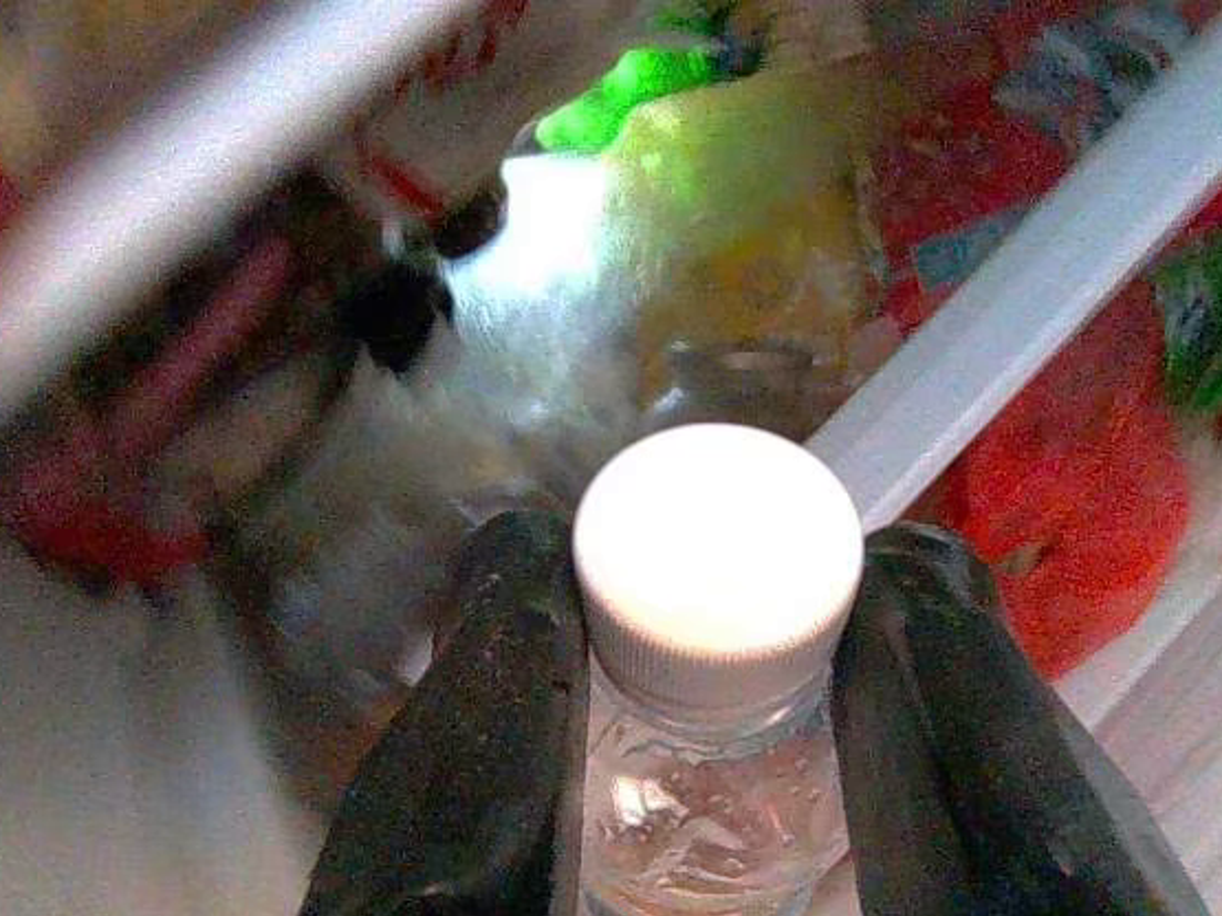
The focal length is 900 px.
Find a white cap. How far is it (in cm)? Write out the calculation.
Position in the image: (716, 538)
Opposite edges: (694, 427), (750, 707)
Span in pixels = √((750 − 694)² + (707 − 427)²) = 286 px
Real span ≈ 2.8 cm
Depth = focal length × real span ÷ span in pixels = 900 × 2.8 ÷ 286 = 8.8 cm
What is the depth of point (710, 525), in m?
0.09
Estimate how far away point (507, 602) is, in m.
0.08
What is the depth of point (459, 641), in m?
0.07
